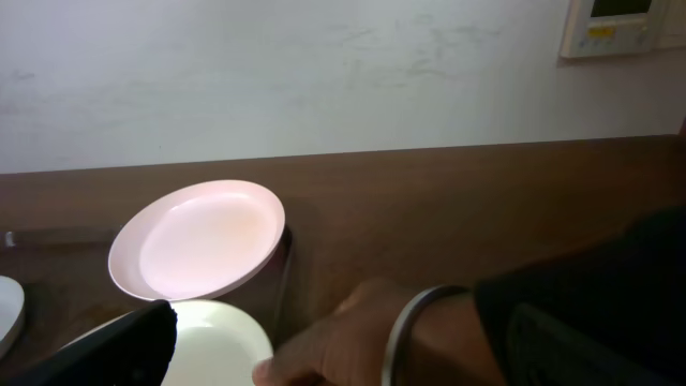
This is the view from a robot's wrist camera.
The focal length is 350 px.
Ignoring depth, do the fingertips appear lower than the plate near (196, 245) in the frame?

Yes.

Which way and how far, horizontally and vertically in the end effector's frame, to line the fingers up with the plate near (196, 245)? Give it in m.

It's 0.163 m to the left and 0.146 m down in the gripper's frame.

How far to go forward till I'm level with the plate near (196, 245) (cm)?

Approx. 25.8 cm.

